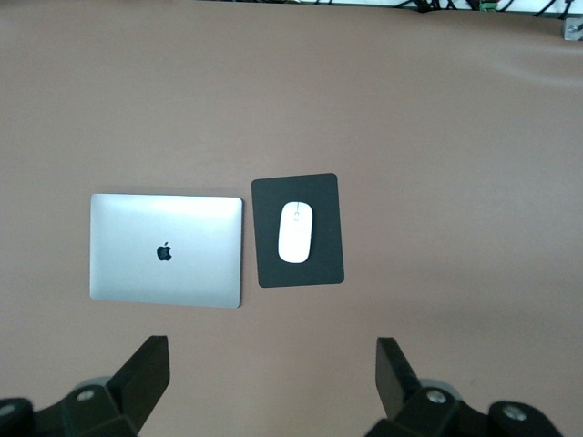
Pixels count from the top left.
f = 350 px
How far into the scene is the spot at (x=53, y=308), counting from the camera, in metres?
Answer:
0.704 metres.
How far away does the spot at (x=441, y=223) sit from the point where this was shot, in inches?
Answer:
25.7 inches.
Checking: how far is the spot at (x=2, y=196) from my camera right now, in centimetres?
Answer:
70.8 centimetres.
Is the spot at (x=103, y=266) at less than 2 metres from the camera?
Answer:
Yes.
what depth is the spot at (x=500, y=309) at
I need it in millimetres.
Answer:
646 millimetres.
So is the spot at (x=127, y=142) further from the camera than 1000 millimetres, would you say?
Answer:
No.
